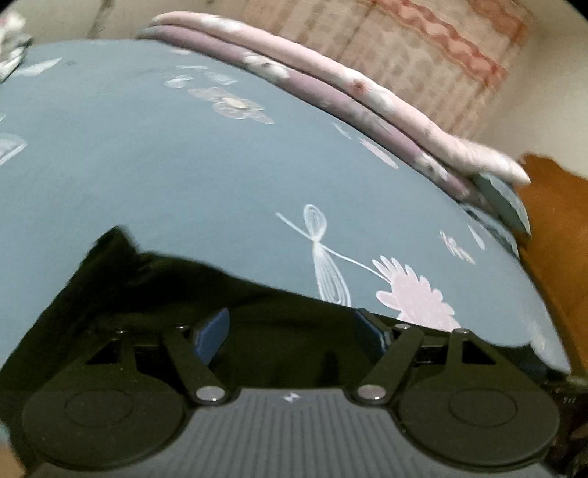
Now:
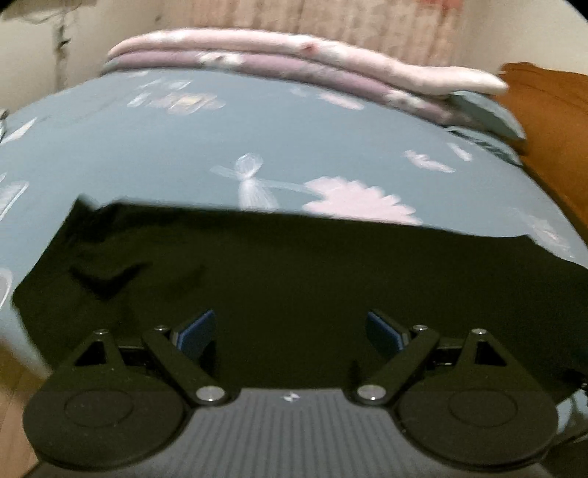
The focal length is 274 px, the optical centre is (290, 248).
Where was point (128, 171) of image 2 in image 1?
[164, 179]
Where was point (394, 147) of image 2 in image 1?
[430, 225]
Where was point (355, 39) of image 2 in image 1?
[391, 86]
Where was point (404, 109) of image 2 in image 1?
[429, 176]
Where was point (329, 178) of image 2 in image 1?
[386, 259]
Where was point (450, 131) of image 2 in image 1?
[467, 210]
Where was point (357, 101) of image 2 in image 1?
[390, 157]
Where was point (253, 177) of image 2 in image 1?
[320, 243]
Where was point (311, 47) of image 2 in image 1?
[361, 85]
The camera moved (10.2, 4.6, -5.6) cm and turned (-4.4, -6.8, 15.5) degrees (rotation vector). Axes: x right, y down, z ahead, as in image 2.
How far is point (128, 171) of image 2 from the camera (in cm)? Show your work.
Same point in image 1: (164, 179)
Lens distortion: too large to triangulate
Depth by eye ≈ 29.6 cm
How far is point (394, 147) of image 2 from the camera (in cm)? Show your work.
Same point in image 1: (430, 225)
Lens distortion: too large to triangulate
Depth by eye ≈ 53.6 cm
